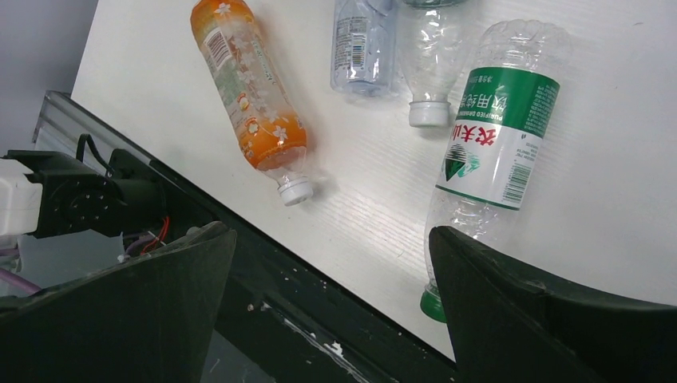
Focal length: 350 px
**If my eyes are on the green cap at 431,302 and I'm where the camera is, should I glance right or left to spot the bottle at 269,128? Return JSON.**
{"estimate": "left"}

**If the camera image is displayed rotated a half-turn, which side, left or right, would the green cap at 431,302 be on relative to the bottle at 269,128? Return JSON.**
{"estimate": "left"}

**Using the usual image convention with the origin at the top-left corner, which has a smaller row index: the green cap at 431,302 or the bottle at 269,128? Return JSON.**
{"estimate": "the bottle"}

